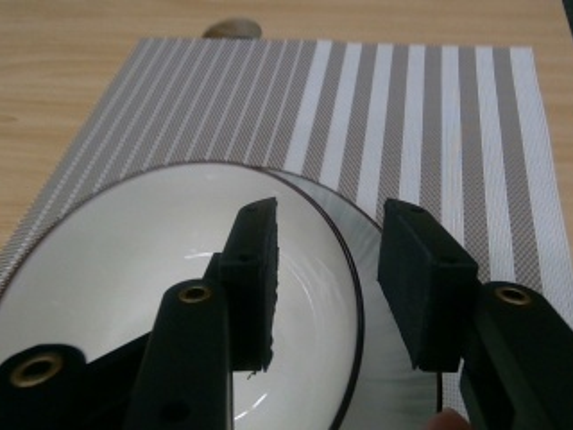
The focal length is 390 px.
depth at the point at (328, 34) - 29.9 centimeters.
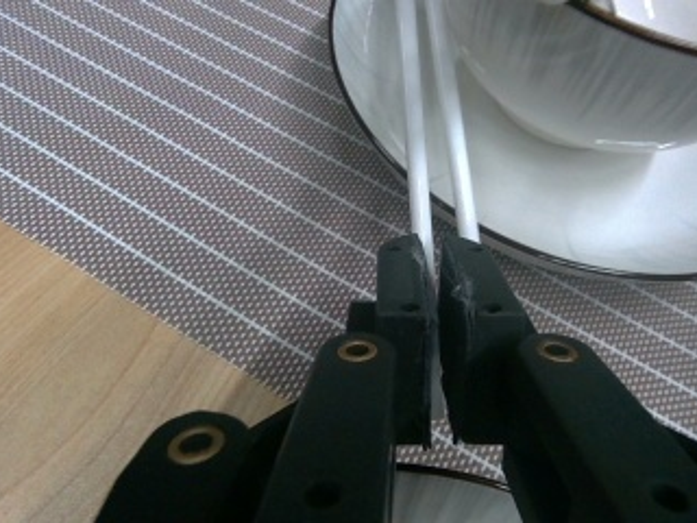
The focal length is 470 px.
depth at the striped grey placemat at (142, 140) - 16.7 centimeters.
